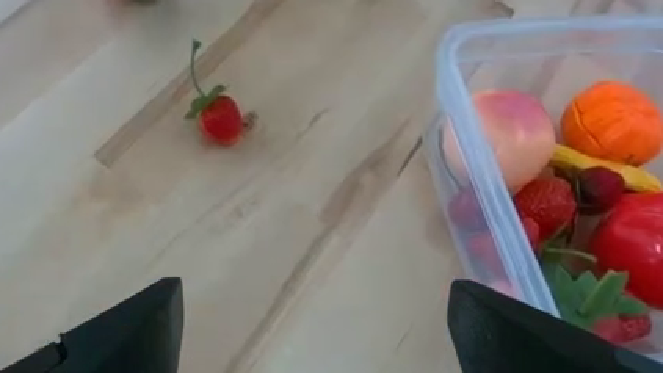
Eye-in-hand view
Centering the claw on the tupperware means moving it 19.8 centimetres to the right and 4.9 centimetres up.
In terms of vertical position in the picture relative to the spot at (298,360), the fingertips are further up.
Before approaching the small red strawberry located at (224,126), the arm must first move 3.5 centimetres to the left and 0.8 centimetres up.
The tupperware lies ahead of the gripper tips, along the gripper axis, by 19.7 centimetres.
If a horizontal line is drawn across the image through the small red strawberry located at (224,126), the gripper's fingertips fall below it.
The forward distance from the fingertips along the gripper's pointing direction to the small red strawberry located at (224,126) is 16.4 centimetres.
